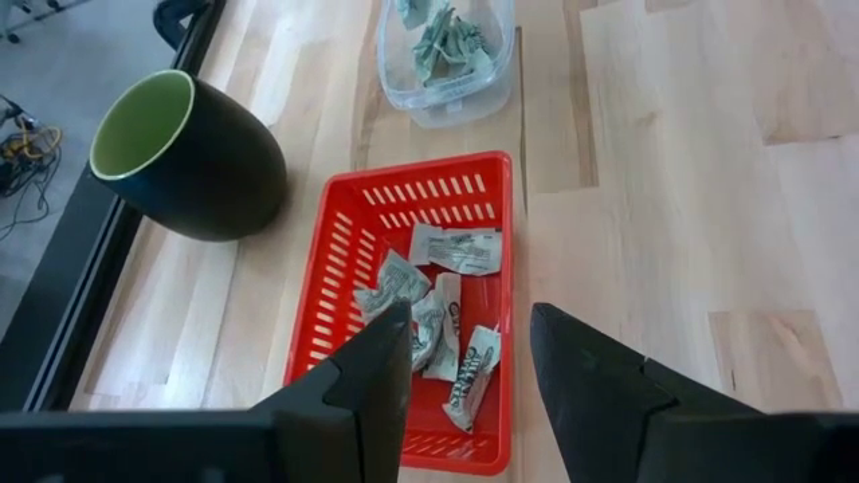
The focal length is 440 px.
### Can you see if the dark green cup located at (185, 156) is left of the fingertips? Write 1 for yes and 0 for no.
1

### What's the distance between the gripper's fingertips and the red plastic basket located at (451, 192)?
15.2 cm

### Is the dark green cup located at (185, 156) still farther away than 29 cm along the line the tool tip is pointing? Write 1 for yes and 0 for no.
0

